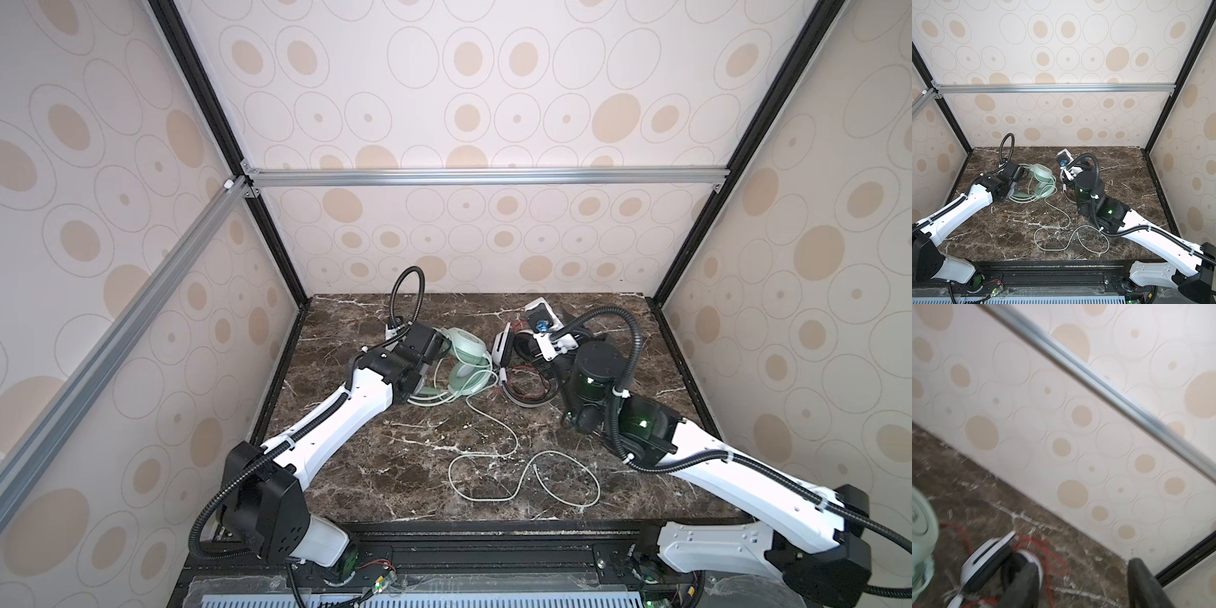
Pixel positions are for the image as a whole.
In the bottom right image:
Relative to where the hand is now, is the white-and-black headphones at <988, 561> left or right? left
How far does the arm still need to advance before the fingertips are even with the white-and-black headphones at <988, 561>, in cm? 18.9 centimeters
